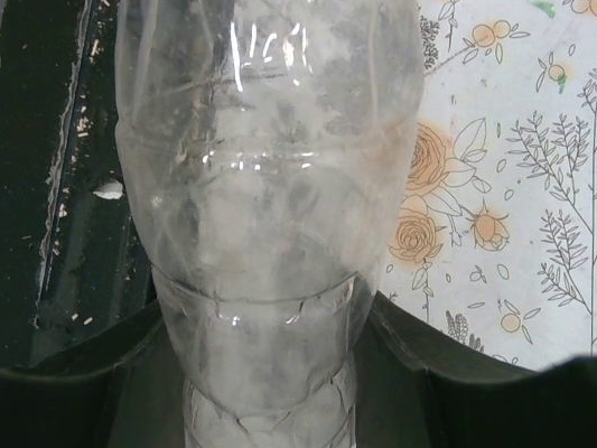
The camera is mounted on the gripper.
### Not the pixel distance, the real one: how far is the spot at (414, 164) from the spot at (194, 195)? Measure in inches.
7.4

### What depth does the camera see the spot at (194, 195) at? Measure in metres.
0.067

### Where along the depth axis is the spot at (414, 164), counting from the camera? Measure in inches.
9.2

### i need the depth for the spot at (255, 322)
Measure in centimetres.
7.4

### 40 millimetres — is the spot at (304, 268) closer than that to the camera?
nope

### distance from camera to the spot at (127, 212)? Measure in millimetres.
247

